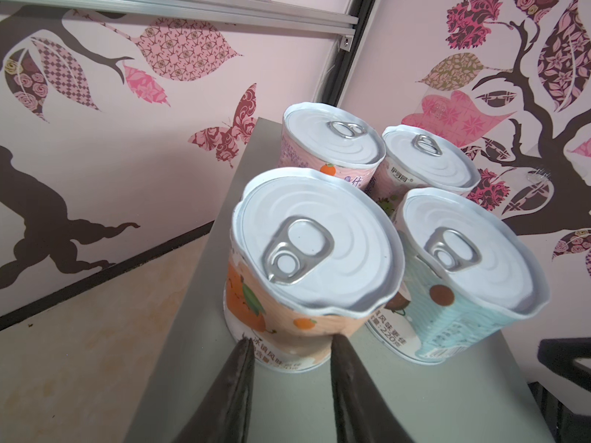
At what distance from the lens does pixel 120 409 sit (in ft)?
1.181

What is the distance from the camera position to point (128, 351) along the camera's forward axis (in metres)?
0.404

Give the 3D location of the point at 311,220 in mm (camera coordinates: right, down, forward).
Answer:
(7, -1, 108)

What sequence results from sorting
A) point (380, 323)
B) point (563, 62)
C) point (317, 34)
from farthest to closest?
point (317, 34) → point (563, 62) → point (380, 323)

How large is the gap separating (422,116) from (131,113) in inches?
21.75

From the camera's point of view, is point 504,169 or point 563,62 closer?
point 563,62

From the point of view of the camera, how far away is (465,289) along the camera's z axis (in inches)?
4.24

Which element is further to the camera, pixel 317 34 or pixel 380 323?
pixel 317 34

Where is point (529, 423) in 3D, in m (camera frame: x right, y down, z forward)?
(0.127, 0.103, 0.143)

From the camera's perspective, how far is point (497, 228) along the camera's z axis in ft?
0.482

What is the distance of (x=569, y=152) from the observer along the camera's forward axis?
1.340ft

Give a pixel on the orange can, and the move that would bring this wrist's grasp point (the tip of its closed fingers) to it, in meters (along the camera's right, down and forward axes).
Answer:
(315, 249), offset (0.011, -0.037, 0.004)

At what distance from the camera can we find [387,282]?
0.099 meters

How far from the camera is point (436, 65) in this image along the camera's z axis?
1.591 feet

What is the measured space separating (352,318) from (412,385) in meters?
0.087

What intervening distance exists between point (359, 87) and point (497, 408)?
61.7cm

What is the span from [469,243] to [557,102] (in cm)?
46.2

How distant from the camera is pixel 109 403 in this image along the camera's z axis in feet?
1.182
